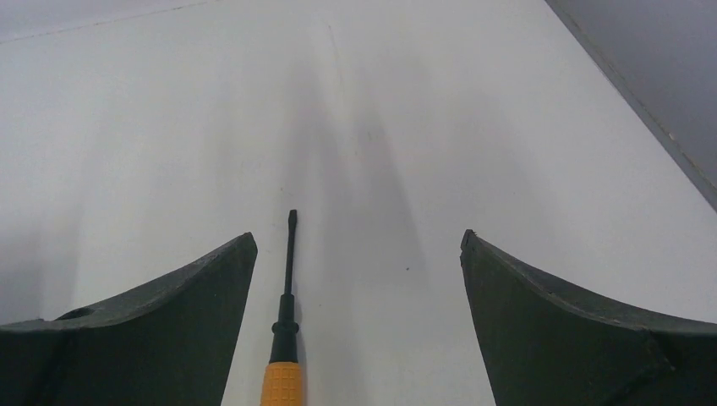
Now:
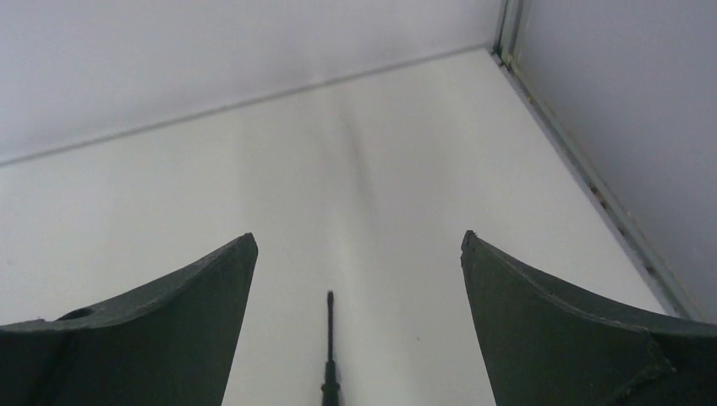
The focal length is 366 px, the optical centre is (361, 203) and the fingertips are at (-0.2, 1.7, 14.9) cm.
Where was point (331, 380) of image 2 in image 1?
[288, 318]
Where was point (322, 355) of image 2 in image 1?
[277, 287]
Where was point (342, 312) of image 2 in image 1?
[308, 236]
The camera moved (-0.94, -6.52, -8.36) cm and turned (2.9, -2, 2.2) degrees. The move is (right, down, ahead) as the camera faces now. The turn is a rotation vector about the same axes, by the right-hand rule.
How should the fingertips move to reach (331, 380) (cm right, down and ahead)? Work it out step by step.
In image 1: (288, 318)
Lens distortion: small
With the camera's turn undone = (288, 318) rotated by (-2.9, 2, -2.2) degrees = (305, 340)
Disparity in y = 340 - 380 = -40 px
Pixels from centre = 340 - 203 = 137 px
Depth = (focal length · move down - pixels from centre · move ahead) / disparity = (366 · (-6.52) - 137 · (-8.36)) / (-40) = (-2386.32 - (-1145.32)) / (-40) = -1241 / (-40) = 31.0 cm
Right of the camera = (x - centre x) · depth / focal length = (331 - 361) · 31.0 / 366 = -2.5 cm
Down from the camera = (y - centre y) · depth / focal length = (380 - 203) · 31.0 / 366 = 15.0 cm
From the fingertips = (right, down, depth) - fingertips = (-2.5, 15.0, 31.0) - (-0.2, 1.7, 14.9) = (-2.3, 13.3, 16.1) cm
Between the fingers? no
